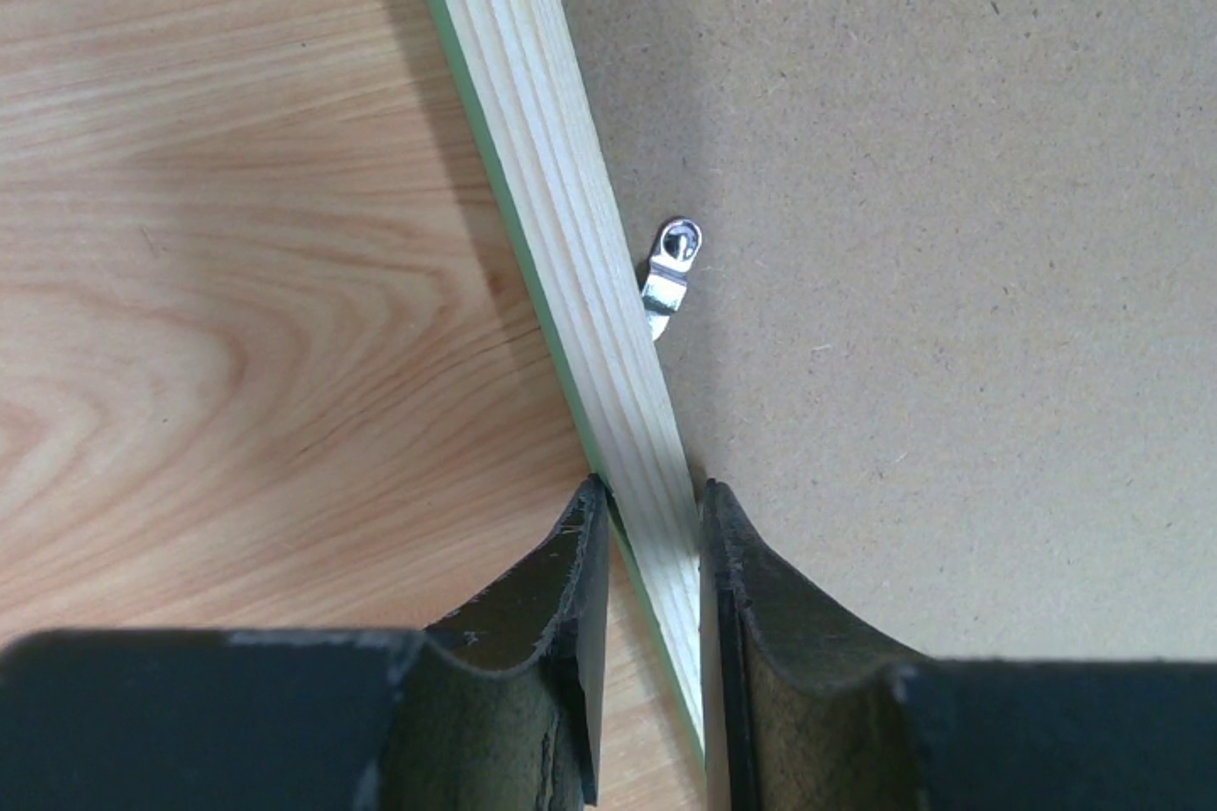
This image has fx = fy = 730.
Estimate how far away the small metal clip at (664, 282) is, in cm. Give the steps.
Real size ≈ 2.1 cm
Endpoints: (650, 327), (685, 219)
Size in the image = √((685 − 650)² + (327 − 219)²) = 114 px
Depth = focal length × real size / size in the image = 730 × 2.1 / 114 = 13.4 cm
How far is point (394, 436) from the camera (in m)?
0.14
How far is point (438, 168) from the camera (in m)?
0.12
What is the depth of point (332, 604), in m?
0.14
